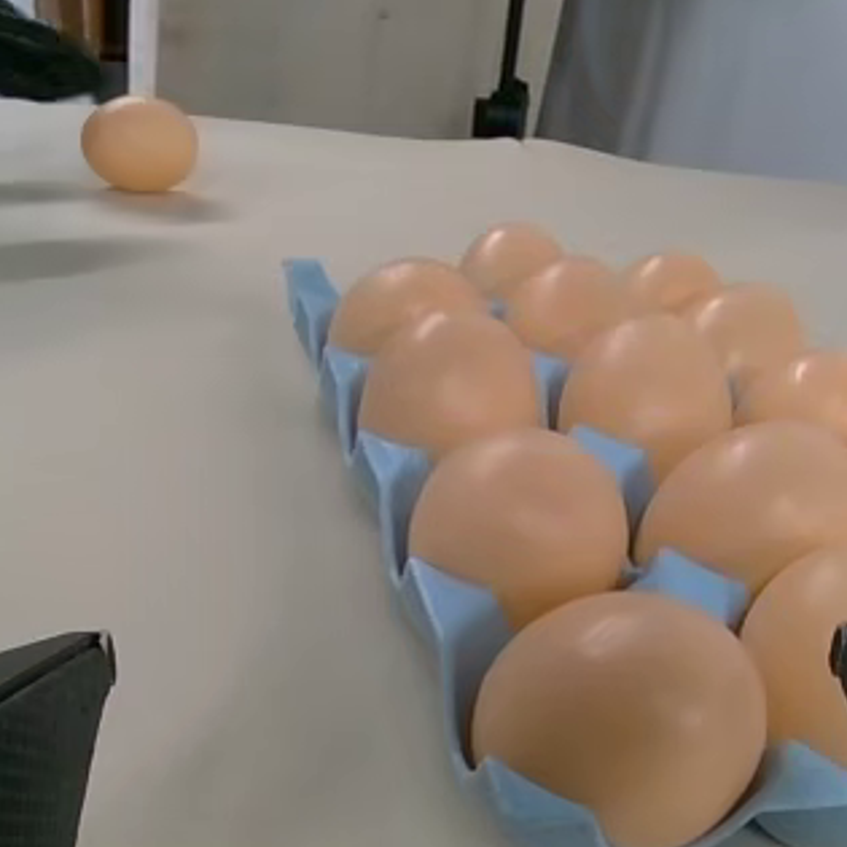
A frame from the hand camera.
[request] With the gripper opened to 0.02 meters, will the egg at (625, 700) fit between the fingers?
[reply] No
